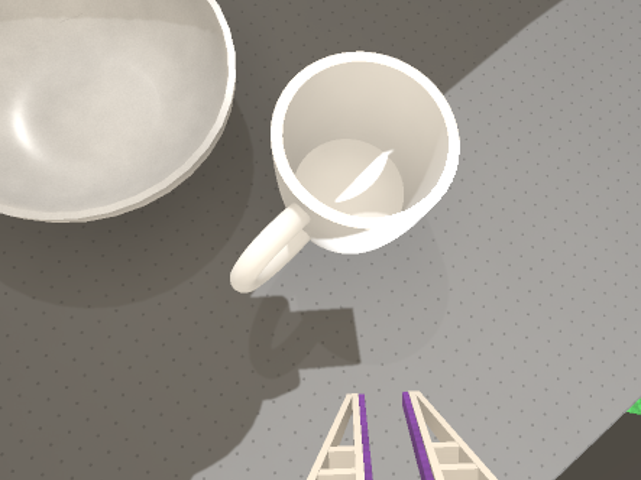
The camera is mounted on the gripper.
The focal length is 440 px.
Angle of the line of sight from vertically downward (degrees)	14 degrees
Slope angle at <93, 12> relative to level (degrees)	38 degrees
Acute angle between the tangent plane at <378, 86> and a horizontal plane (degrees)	89 degrees
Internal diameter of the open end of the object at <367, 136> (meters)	0.063 m
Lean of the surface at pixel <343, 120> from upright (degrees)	5 degrees
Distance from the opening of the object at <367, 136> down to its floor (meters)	0.059 m
